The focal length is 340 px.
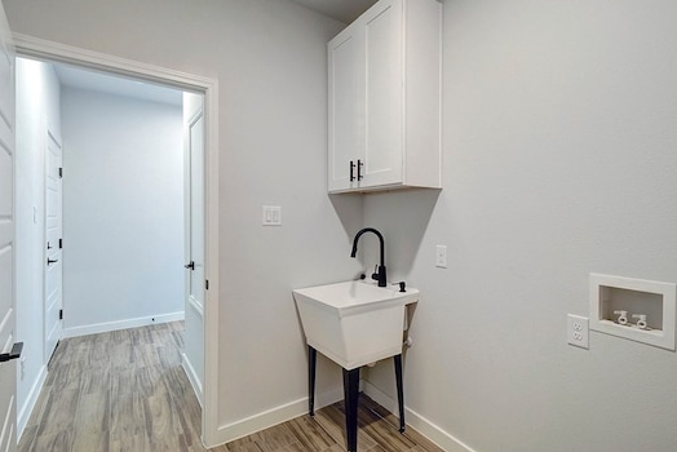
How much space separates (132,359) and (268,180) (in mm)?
2312

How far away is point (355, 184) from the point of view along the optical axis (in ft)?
6.64

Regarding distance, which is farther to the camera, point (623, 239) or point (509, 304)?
point (509, 304)

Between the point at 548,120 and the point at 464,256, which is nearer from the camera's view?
the point at 548,120

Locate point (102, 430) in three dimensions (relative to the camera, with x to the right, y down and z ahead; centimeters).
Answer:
(-142, 124, 197)

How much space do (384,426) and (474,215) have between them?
1.39 meters

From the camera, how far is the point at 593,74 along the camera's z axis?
132cm

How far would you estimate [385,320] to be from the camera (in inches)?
74.2

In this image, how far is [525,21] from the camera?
155cm

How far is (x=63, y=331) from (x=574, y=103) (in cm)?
473

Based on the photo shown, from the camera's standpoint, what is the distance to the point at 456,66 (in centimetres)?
184

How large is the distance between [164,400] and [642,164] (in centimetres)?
292

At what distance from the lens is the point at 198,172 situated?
8.53 feet

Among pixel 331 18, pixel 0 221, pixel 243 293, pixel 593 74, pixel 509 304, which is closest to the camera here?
pixel 0 221

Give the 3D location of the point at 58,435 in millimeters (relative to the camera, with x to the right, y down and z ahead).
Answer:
(-1634, 1229, 1904)

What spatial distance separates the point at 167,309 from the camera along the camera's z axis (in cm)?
424

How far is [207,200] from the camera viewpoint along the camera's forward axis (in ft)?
6.16

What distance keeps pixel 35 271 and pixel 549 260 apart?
11.0 ft

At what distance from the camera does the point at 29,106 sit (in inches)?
92.9

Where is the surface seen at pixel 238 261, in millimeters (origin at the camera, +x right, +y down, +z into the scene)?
(-583, 211, 1965)

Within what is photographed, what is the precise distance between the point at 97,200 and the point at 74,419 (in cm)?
255

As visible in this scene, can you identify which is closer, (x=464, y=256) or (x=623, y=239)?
(x=623, y=239)

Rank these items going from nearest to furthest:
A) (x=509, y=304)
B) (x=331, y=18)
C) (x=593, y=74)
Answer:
(x=593, y=74)
(x=509, y=304)
(x=331, y=18)
